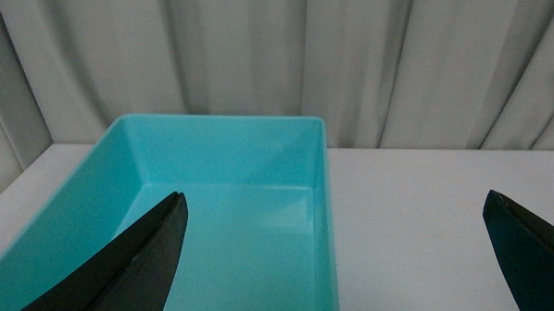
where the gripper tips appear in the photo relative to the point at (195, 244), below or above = above
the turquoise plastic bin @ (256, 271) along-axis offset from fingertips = 168 mm
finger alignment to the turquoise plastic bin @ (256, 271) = 49 mm to the left; 253 mm down
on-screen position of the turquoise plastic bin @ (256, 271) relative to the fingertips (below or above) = below
